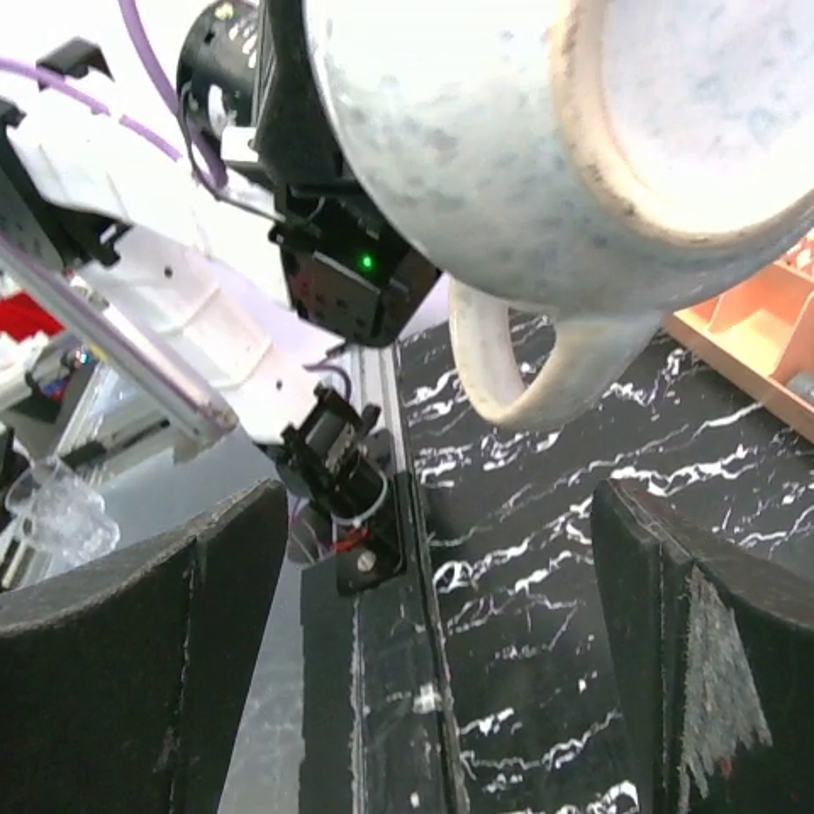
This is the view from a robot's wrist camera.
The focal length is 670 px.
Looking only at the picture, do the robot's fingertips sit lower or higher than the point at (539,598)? Higher
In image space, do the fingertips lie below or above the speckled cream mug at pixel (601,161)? Below
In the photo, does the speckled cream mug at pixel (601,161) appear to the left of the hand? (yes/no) No
